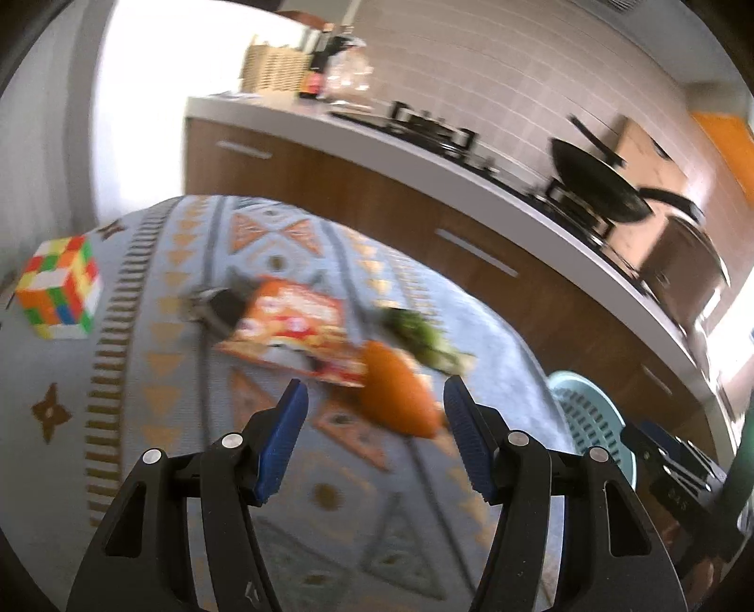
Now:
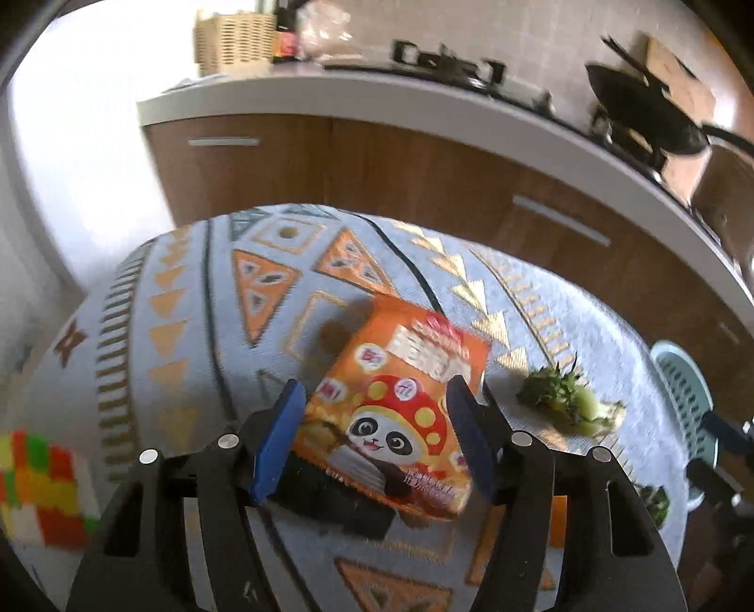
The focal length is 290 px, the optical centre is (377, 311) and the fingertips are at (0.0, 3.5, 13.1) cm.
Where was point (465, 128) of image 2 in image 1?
[413, 176]
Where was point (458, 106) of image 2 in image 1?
[417, 162]
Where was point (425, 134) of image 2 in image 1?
[386, 177]
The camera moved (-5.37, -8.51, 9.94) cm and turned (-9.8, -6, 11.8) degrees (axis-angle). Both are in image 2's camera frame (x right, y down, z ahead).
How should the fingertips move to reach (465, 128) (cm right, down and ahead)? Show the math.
In image 1: (413, 176)
Lens distortion: too large to triangulate
Depth by eye: about 24.3 cm
Right of the camera: about 9.0 cm
Down from the camera: about -18.7 cm
Offset = (right, down, depth) - fingertips = (9.0, -18.7, 24.3) - (0.0, 3.5, 13.1) = (9.0, -22.2, 11.2) cm
Between the fingers? no
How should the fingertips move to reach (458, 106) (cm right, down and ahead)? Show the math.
In image 1: (417, 162)
Lens distortion: too large to triangulate
Depth by eye: about 22.6 cm
Right of the camera: about 8.0 cm
Down from the camera: about -20.3 cm
Offset = (right, down, depth) - fingertips = (8.0, -20.3, 22.6) - (0.0, 3.5, 13.1) = (8.0, -23.8, 9.5) cm
Between the fingers? no
